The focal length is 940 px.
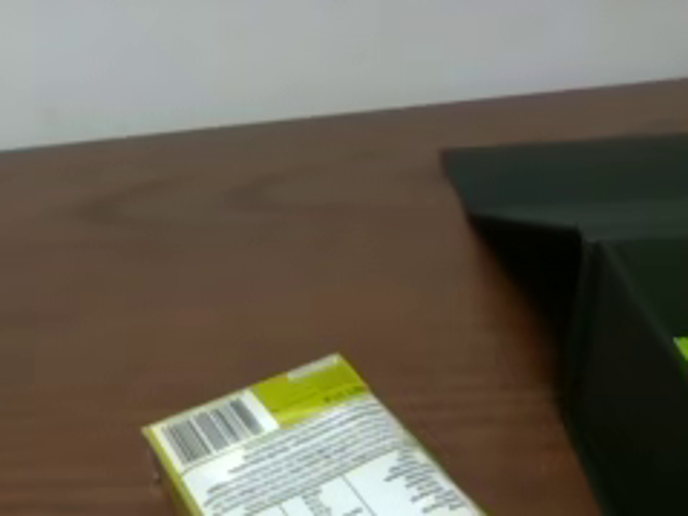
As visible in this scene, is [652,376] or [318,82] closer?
[652,376]

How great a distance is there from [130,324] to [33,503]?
0.367 feet

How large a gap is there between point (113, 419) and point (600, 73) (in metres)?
0.423

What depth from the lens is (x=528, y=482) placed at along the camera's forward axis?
340mm

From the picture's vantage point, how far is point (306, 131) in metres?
0.603

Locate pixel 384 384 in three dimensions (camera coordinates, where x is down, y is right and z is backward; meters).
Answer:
(0.052, 0.015, -0.386)

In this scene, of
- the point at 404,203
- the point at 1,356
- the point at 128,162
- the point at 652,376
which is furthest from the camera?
the point at 128,162

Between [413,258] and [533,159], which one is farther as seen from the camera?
[533,159]

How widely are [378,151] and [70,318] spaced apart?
0.747ft

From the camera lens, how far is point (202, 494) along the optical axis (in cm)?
29.0

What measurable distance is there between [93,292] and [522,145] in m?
0.269

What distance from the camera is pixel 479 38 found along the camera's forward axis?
616 millimetres

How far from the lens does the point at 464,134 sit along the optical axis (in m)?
0.591

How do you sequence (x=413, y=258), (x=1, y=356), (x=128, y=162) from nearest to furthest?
1. (x=1, y=356)
2. (x=413, y=258)
3. (x=128, y=162)

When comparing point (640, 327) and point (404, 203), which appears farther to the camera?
point (404, 203)

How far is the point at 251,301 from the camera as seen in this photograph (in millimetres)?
438

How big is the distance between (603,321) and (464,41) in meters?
0.331

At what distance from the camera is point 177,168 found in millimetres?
560

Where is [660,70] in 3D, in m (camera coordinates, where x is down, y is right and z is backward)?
(-0.124, 0.207, -0.651)

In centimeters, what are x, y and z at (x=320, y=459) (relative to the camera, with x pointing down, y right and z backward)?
(6.4, -0.8, -30.1)

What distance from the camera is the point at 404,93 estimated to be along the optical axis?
2.056 ft

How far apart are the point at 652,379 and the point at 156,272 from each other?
0.251 m

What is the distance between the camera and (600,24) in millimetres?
626
